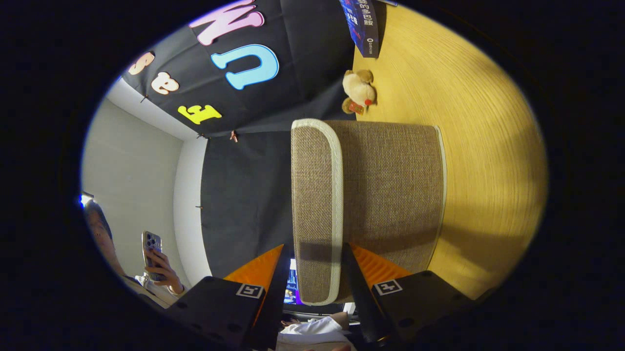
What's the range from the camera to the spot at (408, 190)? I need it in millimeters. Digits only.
143
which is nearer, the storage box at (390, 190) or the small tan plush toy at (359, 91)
storage box
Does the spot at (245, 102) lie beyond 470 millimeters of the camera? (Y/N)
Y
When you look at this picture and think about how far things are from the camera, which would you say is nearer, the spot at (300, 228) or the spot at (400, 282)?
spot at (400, 282)
